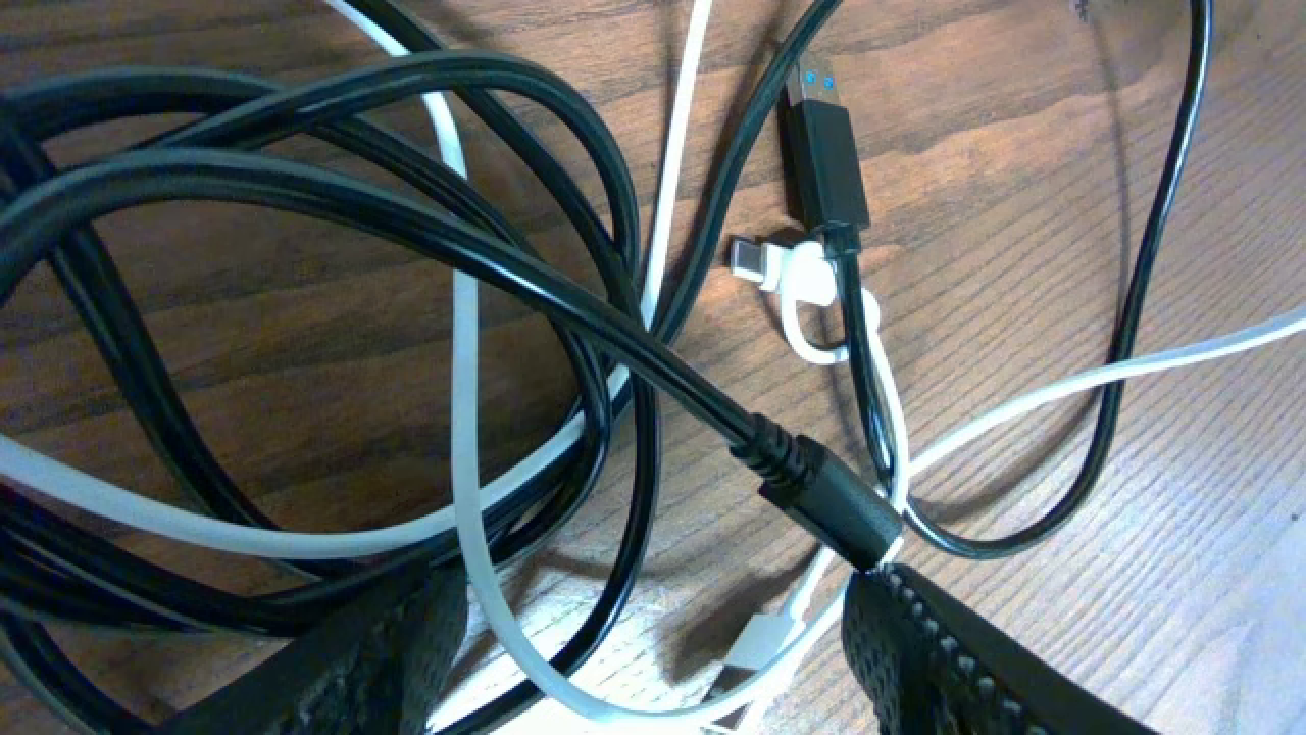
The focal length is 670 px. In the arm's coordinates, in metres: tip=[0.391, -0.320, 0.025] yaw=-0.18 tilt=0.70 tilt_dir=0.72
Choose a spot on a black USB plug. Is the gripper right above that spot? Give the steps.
Black USB plug: pixel (819, 123)
Going straight down, the gripper lands at: (578, 561)
Error right in the image: about 0.049 m
Error up in the image: about 0.089 m
Image right, in the arm's axes = (cos(yaw), sin(yaw)) = (cos(-0.18), sin(-0.18)) = (0.984, -0.179)
Image up, in the arm's axes = (-sin(yaw), cos(yaw)) = (0.179, 0.984)
Move = error right * image right + error up * image up = 0.049 * (0.984, -0.179) + 0.089 * (0.179, 0.984) = (0.064, 0.079) m
Goal = tip + move = (0.391, -0.320) + (0.064, 0.079) = (0.455, -0.241) m
Distance to move = sqrt(0.064^2 + 0.079^2) = 0.102 m
Lined up (within 0.02 m)? 0.102 >= 0.02, so no
